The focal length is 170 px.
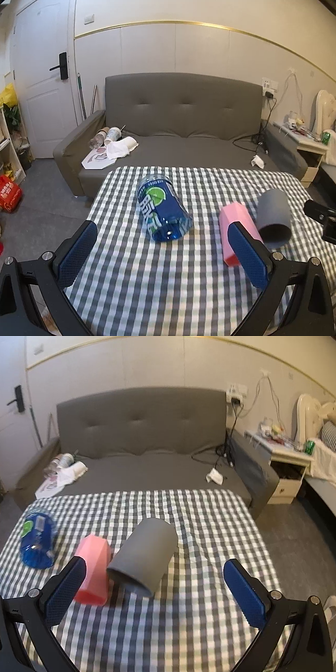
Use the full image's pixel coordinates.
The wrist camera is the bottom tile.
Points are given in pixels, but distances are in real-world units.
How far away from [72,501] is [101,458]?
0.723 meters

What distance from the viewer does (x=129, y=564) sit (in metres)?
0.182

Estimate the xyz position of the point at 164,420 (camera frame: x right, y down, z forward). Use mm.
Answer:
(-15, -523, 948)

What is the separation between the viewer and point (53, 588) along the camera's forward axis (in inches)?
2.34

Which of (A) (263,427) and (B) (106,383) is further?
(A) (263,427)

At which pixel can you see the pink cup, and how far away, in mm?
(93, 569), 188 mm

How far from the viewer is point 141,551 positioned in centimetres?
19.7

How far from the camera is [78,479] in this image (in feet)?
2.711

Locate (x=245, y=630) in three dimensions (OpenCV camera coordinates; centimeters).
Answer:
(11.6, 17.8, 16.4)

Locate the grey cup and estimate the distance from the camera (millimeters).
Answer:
[146,554], 195 millimeters

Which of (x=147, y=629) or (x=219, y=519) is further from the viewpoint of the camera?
(x=219, y=519)

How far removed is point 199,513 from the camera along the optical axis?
0.344 meters

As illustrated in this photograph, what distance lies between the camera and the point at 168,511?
13.46 inches

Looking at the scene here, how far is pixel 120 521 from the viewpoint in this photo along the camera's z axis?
1.048 ft

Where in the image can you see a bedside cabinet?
(287, 465)

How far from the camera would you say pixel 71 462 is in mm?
916

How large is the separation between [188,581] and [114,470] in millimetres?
801

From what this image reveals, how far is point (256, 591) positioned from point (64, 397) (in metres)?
1.390

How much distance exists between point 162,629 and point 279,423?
1.574 m

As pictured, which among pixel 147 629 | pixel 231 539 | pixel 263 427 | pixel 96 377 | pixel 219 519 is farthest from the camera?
pixel 263 427
